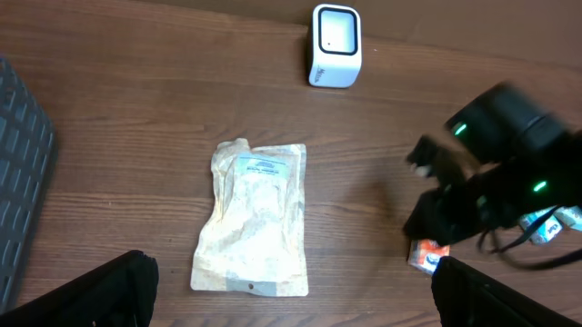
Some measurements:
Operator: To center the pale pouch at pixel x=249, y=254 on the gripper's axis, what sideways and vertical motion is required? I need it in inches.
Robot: Shift 2.3 in to the left and 8.4 in down.
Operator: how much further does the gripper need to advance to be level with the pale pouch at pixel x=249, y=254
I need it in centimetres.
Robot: The pale pouch at pixel x=249, y=254: 23.2 cm.
